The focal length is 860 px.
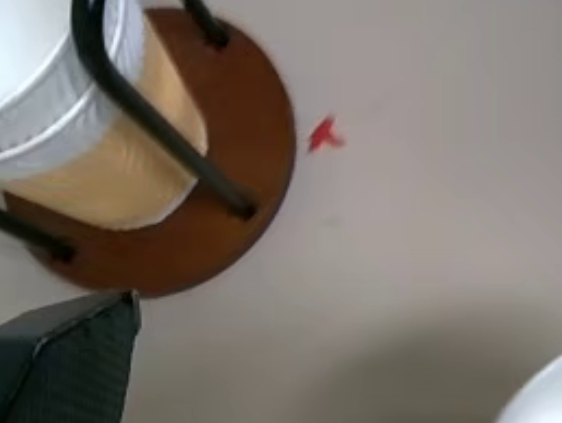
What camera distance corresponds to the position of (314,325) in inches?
10.81

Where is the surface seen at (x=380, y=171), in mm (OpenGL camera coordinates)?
(33, 13, -284)

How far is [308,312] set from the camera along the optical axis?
276mm

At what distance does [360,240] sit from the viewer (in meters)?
0.279

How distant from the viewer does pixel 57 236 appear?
11.25 inches

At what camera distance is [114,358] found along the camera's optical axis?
96 millimetres

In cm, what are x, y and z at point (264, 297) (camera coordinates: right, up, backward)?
(-0.5, -2.9, -28.1)

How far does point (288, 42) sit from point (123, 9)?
0.351ft

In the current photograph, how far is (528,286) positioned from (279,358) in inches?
3.20

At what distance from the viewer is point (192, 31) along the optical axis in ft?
1.007

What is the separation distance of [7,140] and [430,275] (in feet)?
0.441

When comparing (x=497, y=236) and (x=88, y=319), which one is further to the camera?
(x=497, y=236)

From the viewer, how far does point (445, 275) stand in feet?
0.883

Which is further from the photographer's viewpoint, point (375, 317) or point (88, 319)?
point (375, 317)

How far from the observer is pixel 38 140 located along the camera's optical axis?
20.4 centimetres

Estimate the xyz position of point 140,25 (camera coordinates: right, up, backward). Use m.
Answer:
(-0.035, 0.047, -0.223)

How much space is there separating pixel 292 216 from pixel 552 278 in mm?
86

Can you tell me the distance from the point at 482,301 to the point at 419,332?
0.022 meters

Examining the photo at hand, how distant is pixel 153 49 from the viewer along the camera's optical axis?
0.235 metres

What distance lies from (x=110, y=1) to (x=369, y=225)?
0.117 m
